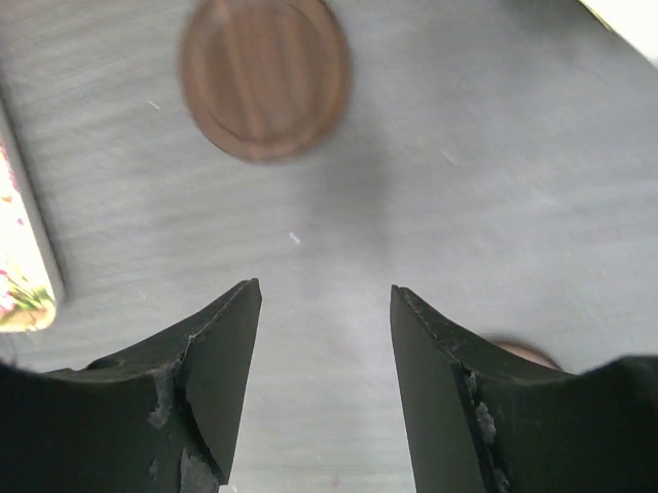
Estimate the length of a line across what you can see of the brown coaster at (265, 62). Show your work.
Physical size ≈ 8.8 cm
Opposite edges: (182, 80), (349, 80)
Size in pixels = 349 − 182 = 167 px
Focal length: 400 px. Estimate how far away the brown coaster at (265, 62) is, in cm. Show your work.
Depth = focal length × physical size / size in pixels = 400 × 8.8 / 167 = 21.1 cm
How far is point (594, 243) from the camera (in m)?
0.202
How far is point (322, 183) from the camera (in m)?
0.217
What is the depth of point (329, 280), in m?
0.234
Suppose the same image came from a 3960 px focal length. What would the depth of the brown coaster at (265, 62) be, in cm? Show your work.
Depth = focal length × physical size / size in pixels = 3960 × 8.8 / 167 = 208.7 cm
